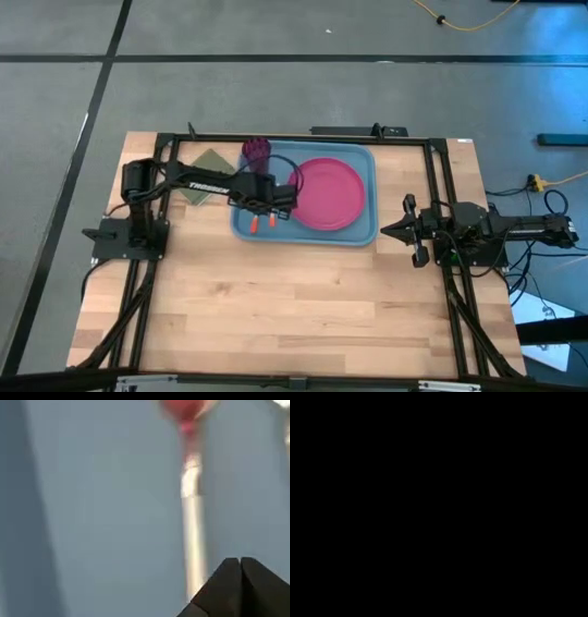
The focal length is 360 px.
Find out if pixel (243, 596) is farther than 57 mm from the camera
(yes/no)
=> Yes.
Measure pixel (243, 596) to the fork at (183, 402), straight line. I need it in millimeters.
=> 94 mm.
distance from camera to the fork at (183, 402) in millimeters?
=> 149 mm.
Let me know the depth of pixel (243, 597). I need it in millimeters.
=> 83 mm.
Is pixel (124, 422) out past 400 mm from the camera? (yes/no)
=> No.
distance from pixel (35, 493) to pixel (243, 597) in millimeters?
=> 111 mm.
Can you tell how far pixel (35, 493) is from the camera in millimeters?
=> 164 mm.
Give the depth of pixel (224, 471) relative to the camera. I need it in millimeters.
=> 147 mm.
